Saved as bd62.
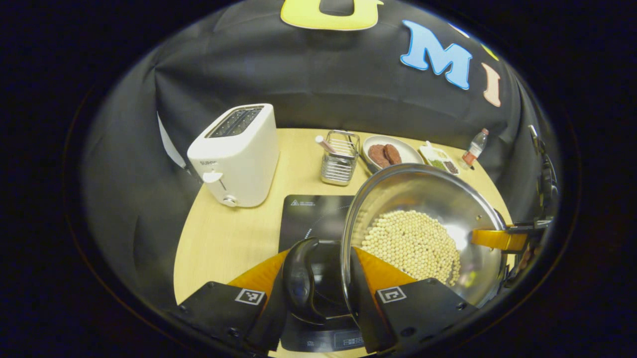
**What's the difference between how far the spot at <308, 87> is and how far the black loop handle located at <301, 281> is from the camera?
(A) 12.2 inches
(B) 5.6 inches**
(A) 12.2 inches

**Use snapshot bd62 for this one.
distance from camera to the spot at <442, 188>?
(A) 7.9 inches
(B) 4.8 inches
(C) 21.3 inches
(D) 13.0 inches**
(A) 7.9 inches

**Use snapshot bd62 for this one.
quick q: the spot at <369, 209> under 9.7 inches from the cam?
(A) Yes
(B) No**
(A) Yes

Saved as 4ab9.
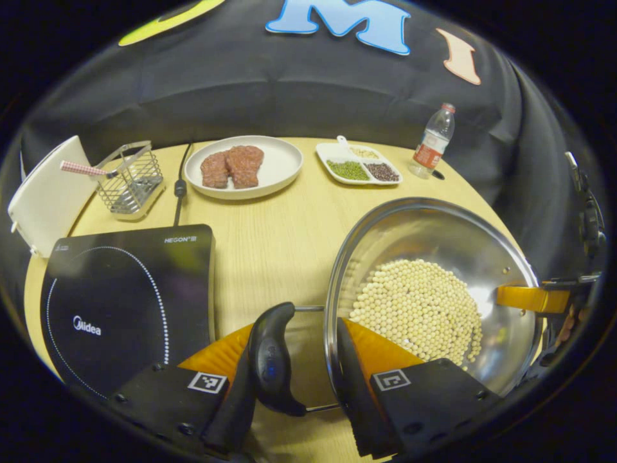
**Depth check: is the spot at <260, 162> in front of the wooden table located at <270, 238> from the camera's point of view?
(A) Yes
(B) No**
(B) No

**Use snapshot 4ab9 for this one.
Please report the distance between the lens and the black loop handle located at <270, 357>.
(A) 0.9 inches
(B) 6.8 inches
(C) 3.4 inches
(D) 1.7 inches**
(C) 3.4 inches

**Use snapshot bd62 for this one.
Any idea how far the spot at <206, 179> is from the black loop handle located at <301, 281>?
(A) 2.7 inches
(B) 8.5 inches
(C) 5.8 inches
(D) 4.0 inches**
(B) 8.5 inches

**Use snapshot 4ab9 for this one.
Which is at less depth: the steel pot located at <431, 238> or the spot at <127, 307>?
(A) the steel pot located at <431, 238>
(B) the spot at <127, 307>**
(B) the spot at <127, 307>

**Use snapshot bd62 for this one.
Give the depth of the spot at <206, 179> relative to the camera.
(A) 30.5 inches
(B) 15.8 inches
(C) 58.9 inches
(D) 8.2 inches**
(D) 8.2 inches

